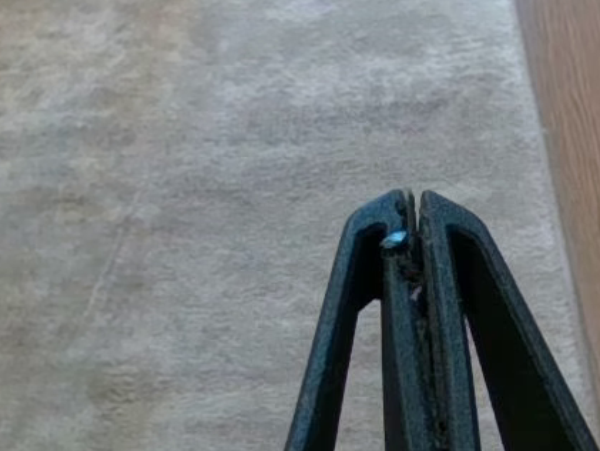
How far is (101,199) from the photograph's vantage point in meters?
1.011

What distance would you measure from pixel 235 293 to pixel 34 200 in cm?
26.9

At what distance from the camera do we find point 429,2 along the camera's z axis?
1181 millimetres

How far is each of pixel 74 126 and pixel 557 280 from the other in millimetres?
583

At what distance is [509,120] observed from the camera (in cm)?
103.8

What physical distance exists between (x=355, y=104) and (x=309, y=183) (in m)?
0.130

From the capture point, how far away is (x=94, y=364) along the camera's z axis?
2.873ft

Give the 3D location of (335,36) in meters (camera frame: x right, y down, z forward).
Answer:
(0.043, -0.235, 1.155)

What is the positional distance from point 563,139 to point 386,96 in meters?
0.210

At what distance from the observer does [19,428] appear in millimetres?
838

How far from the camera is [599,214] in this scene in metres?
0.940

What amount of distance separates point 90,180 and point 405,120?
0.362m

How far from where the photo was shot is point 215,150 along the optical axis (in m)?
1.043

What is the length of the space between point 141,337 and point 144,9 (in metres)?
0.514

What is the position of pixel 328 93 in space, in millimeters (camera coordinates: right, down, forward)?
(32, -154, 1089)

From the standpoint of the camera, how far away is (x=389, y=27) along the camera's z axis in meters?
1.155

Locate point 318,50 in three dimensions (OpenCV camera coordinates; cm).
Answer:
(2.1, -21.4, 113.8)

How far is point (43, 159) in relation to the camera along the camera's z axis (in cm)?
106.0
